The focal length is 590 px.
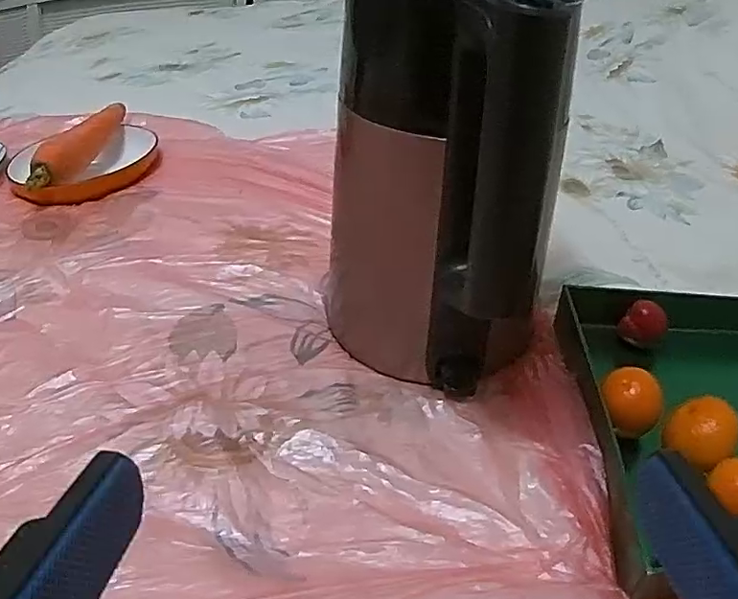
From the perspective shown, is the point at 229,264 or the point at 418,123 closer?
the point at 418,123

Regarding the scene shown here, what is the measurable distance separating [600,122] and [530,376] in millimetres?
525

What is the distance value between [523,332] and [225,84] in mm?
639

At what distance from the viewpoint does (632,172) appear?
2.016 feet

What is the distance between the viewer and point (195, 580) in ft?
0.732

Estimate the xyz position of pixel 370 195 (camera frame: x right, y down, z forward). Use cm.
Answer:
(0.1, -5.7, 31.7)

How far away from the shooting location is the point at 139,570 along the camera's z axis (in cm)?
22.3

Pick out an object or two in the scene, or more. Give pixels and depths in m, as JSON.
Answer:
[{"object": "pink plastic sheet", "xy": [310, 549], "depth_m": 0.246}]

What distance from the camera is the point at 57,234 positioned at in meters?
0.460

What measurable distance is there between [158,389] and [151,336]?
0.171 ft

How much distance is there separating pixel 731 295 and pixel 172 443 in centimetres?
42.6

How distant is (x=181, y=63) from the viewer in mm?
919

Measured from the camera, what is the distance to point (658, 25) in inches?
35.70

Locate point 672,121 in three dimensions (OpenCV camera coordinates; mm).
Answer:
(425, -249, 724)

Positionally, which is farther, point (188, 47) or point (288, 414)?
point (188, 47)

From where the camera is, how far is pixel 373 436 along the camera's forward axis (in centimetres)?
30.7

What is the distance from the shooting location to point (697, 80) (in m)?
0.751

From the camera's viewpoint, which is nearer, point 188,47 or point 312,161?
point 312,161
